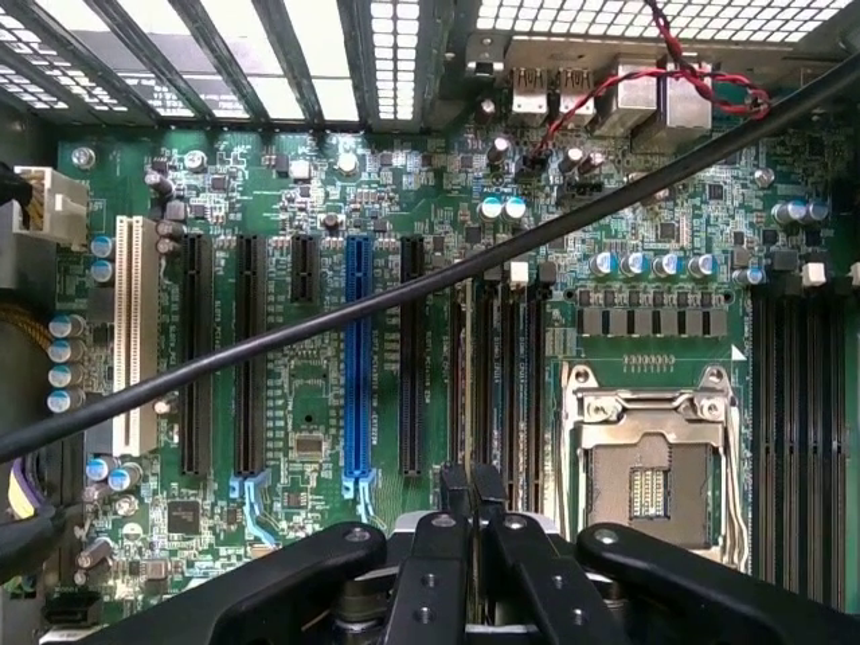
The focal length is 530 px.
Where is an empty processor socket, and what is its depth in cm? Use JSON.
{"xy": [652, 470], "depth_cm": 21.0}
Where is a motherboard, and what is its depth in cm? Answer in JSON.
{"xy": [309, 175], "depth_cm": 20.5}
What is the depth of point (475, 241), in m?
0.209
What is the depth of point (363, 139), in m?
0.208
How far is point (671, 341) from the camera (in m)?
0.213
